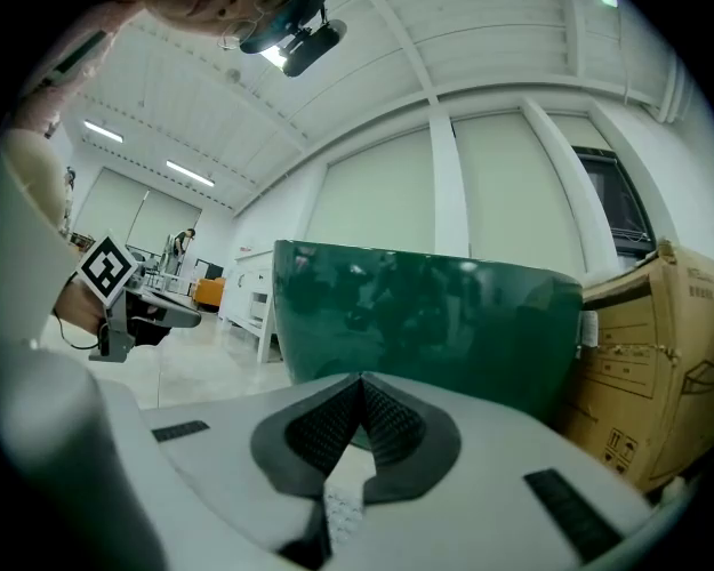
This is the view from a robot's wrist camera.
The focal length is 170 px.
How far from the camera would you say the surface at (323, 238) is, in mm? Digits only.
2011
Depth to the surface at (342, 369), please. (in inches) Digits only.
16
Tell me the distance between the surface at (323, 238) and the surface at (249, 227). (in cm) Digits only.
244
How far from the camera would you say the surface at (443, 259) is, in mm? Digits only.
347
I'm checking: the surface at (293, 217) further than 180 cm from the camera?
yes
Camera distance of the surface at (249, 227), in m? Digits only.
3.32
